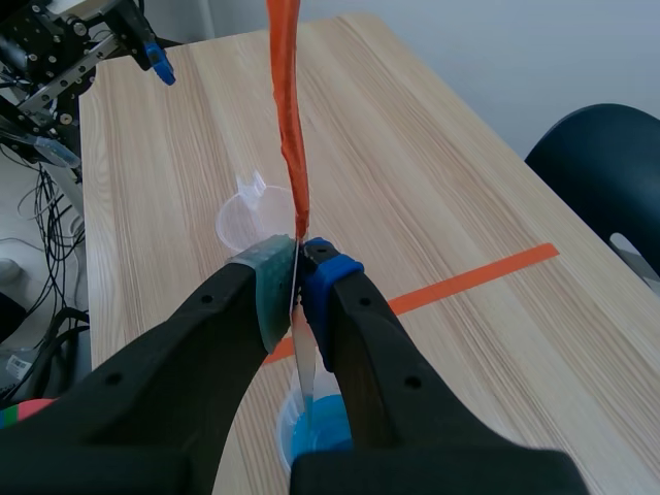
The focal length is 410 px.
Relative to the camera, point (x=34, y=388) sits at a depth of 64.1 centimetres.
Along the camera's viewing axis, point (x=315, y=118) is 64.7 centimetres out.
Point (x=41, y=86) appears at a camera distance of 34.0 centimetres.
